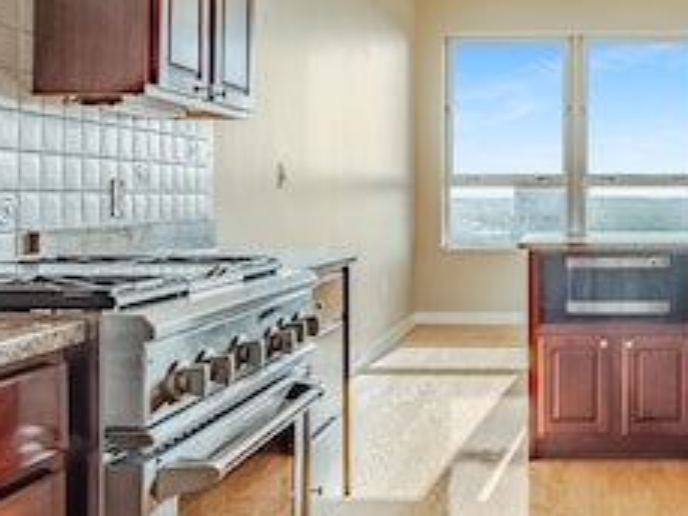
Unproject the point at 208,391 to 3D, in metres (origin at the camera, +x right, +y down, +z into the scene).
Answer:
(-0.22, 0.23, 1.73)

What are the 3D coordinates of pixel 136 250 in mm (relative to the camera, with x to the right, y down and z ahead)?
(-580, -20, 3070)

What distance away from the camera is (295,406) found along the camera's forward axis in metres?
2.15

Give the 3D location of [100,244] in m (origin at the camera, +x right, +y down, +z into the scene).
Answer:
(-0.63, -0.03, 2.86)

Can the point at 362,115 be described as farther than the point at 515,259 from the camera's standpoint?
No

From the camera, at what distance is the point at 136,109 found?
9.67ft

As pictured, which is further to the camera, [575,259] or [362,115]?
[362,115]

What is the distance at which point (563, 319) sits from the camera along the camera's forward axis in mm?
3824

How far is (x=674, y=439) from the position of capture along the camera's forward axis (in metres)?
3.74

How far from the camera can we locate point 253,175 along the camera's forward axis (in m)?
4.21

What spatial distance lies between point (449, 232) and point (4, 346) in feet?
24.3

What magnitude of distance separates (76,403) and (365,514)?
78.1 inches

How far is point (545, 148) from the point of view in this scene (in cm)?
839

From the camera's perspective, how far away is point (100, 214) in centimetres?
289

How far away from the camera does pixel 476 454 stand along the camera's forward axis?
13.3 feet

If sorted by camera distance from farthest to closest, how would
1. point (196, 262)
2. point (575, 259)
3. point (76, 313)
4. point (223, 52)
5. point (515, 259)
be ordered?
point (515, 259), point (575, 259), point (223, 52), point (196, 262), point (76, 313)

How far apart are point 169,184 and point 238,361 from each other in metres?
1.56

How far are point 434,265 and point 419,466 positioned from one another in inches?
186

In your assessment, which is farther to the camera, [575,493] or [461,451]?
[461,451]

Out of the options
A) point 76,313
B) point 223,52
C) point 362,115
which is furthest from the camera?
point 362,115

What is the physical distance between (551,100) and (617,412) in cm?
506

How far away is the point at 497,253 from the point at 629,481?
496 centimetres

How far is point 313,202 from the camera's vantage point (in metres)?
5.23
